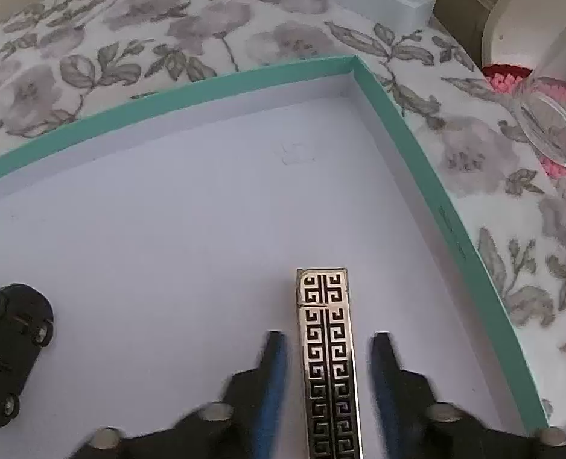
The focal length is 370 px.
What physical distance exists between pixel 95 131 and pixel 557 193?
0.280 metres

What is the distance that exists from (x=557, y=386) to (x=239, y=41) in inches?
11.61

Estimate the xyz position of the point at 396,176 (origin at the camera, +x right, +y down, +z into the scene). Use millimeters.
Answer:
(59, -28, 185)

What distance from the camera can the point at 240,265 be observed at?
16.8 centimetres

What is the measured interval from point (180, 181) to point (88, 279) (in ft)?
0.227

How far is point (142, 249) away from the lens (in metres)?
0.171

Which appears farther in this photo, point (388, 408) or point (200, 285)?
point (200, 285)

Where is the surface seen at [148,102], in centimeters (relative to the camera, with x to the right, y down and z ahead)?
(-7.2, -6.7, 18.0)

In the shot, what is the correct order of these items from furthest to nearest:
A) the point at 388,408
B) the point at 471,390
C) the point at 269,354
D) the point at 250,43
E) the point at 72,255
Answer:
the point at 250,43
the point at 72,255
the point at 471,390
the point at 269,354
the point at 388,408

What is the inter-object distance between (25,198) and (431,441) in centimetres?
23.3

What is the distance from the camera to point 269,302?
16.0 centimetres

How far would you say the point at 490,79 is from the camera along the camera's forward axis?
245 millimetres

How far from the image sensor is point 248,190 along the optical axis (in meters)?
0.185

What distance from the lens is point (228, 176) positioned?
0.619 ft

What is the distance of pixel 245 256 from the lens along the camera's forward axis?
169mm

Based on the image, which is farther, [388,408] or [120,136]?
[120,136]

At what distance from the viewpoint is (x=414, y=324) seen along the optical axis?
15.4 cm
